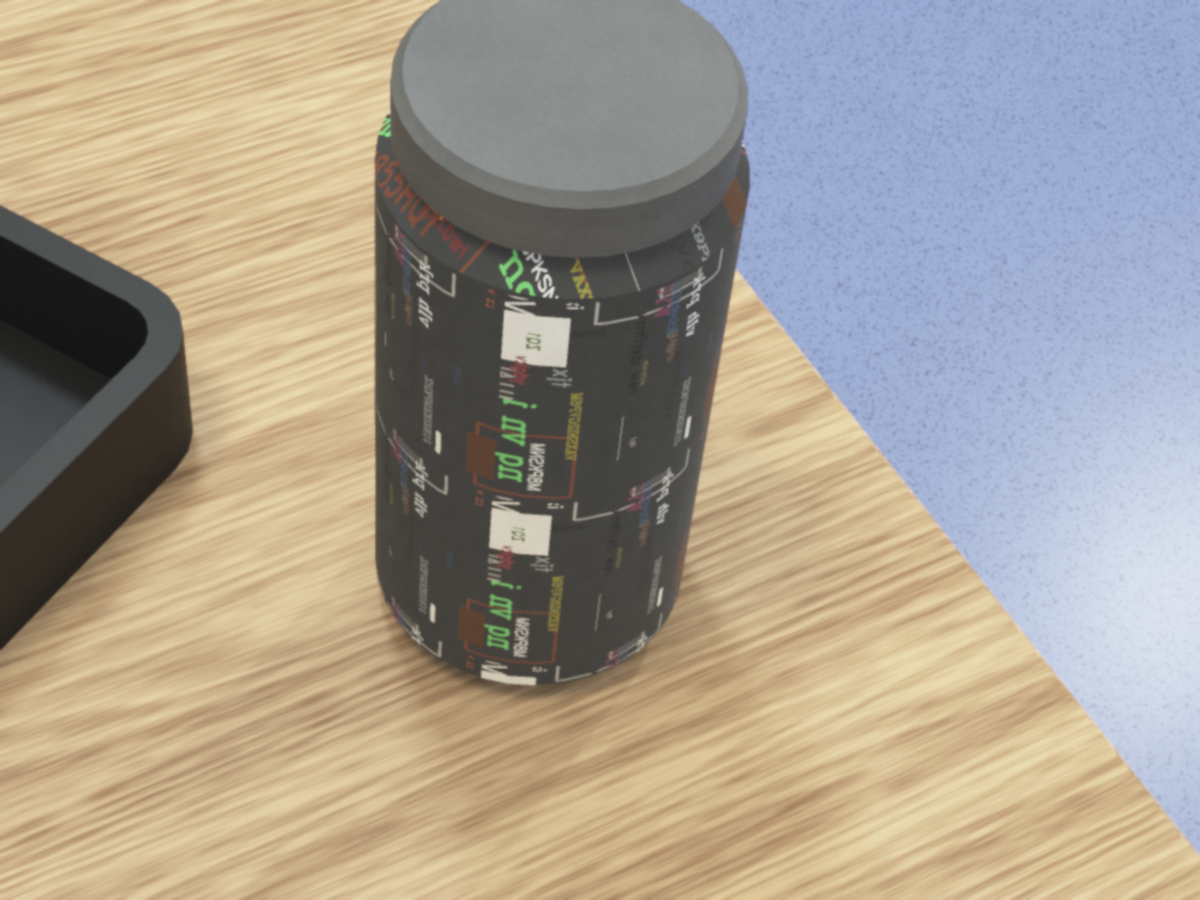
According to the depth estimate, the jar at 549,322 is 375 millimeters from the camera.
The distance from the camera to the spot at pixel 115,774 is 444 millimeters.
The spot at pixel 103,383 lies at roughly 505 millimeters from the camera.
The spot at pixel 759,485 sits 504 millimeters from the camera.
